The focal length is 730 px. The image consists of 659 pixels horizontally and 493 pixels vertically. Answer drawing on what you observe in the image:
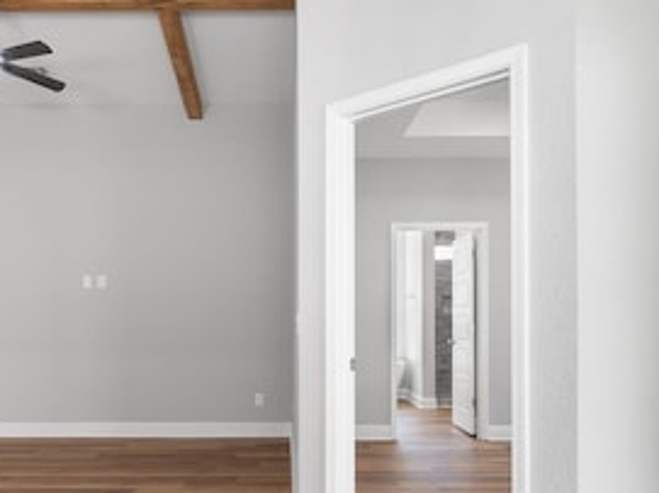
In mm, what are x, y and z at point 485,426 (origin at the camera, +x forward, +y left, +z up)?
(6626, -1417, -1664)

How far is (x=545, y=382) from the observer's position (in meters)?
2.43

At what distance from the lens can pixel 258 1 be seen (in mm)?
5272

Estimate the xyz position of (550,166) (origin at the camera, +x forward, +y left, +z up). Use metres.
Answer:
(2.49, -0.72, 0.25)

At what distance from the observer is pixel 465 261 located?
7.58m

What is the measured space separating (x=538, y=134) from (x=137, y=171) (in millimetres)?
5050

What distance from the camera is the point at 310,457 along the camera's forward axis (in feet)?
10.4

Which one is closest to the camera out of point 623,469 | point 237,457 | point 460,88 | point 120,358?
point 623,469

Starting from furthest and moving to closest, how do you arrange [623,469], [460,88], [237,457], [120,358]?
[120,358], [237,457], [460,88], [623,469]

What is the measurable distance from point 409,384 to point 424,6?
7222 mm

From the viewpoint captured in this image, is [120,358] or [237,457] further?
[120,358]

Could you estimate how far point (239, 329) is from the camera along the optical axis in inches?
267

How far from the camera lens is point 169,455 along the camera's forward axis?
574cm

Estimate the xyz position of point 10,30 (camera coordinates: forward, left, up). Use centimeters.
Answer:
(582, 249, 166)

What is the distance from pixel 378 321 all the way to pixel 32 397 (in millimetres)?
3309

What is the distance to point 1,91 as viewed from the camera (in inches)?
264

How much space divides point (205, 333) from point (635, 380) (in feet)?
16.2

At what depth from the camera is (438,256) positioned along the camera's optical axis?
31.6 ft

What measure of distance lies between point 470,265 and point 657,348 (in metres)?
4.98

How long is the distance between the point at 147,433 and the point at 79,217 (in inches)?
83.5

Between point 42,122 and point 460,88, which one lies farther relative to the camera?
point 42,122

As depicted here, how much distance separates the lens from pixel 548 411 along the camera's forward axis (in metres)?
2.41

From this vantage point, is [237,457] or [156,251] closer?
[237,457]
